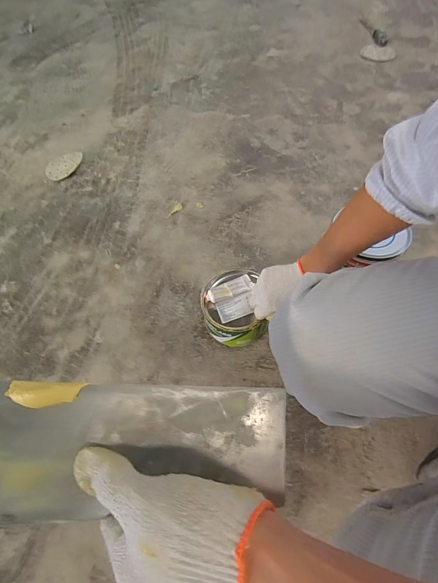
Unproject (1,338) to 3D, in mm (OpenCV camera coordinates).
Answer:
(-543, 118, 694)

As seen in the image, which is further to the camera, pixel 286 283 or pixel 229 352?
pixel 229 352

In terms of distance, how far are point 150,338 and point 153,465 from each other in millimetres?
468

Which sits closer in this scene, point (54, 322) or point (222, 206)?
point (54, 322)

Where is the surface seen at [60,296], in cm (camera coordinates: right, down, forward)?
(-42.0, 1.4, 73.9)

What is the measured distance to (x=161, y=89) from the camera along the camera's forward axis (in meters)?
1.213

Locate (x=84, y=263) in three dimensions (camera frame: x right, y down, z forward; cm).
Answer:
(-38.0, -7.7, 79.3)

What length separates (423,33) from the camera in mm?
1302

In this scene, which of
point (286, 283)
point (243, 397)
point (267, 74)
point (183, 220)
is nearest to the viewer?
point (243, 397)

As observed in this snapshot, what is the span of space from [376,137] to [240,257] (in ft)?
2.249

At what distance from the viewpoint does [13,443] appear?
203 millimetres

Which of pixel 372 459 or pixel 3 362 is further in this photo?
pixel 3 362

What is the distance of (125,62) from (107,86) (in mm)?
209

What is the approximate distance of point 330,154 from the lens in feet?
3.117

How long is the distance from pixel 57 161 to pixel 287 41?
1.223 m

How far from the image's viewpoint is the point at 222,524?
0.169 meters

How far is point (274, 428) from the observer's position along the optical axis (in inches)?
9.69

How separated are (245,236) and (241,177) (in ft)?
0.813

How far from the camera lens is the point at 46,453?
207 mm

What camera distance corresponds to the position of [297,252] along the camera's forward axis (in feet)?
2.523

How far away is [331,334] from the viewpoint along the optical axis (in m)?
0.273

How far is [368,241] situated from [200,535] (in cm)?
39.4

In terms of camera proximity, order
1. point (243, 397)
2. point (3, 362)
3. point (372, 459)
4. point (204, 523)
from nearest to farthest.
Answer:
point (204, 523) → point (243, 397) → point (372, 459) → point (3, 362)
